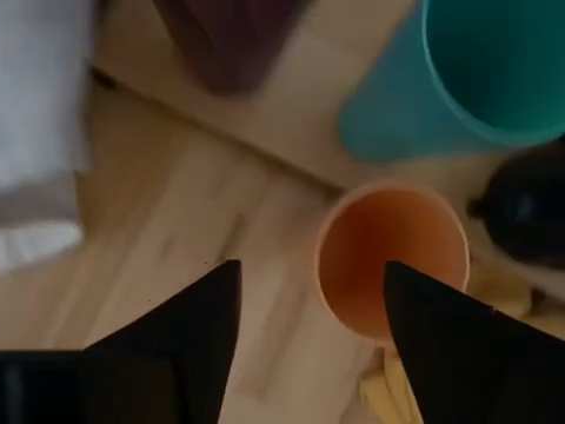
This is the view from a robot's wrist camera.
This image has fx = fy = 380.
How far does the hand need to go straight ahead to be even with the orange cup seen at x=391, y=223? 11.0 cm.
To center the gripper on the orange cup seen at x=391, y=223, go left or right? Right.
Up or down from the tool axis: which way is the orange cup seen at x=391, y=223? Down.
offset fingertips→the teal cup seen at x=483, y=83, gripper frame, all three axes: Right: 8.4 cm, up: 5.3 cm and forward: 9.6 cm.
